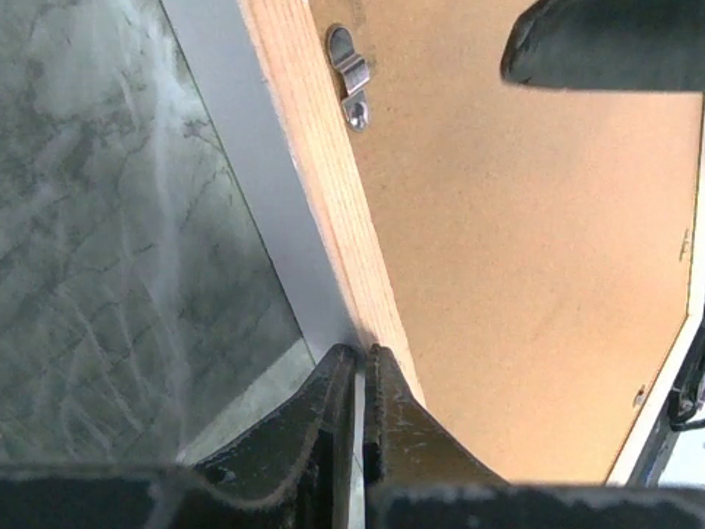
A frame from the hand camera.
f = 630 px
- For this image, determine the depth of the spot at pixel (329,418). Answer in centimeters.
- I'd say 9.7 centimeters.
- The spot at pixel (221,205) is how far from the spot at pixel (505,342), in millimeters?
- They're about 137 millimeters apart.
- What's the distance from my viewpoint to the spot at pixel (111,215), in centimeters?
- Depth: 11.3 centimeters.
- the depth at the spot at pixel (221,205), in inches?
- About 5.2 inches from the camera.
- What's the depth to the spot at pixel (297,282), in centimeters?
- 14.2 centimeters from the camera.
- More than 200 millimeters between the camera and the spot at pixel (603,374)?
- yes
